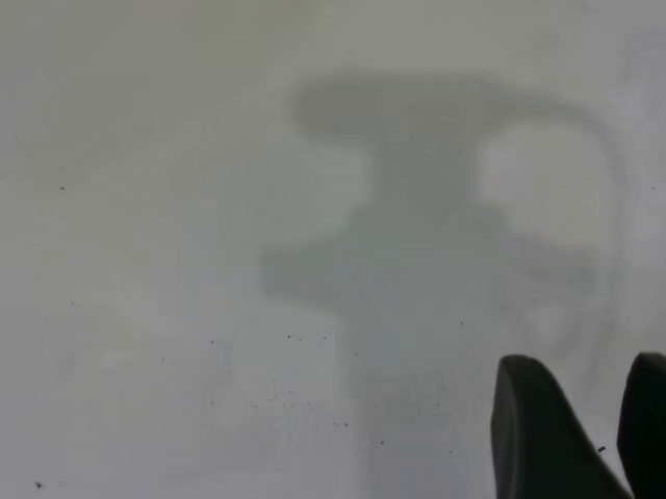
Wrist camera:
Tell me the distance between the camera and the surface at column 85, row 219. [cm]
Answer:
31.8
Find the distance between the surface at column 285, row 110 and the camera. [cm]
Answer:
30.0
In this picture, how far from the camera is the surface at column 349, row 311, in cm?
Answer:
31.6
I'm checking: the surface at column 623, row 359 further than 20 cm from the camera?
Answer:
Yes.
the depth at the surface at column 73, row 205, in cm?
Answer:
31.7
From this vantage point, how far off is the surface at column 581, row 52, in cm?
Answer:
28.4
How far from the camera would you say the surface at column 521, row 342 is, in cm?
Answer:
31.2
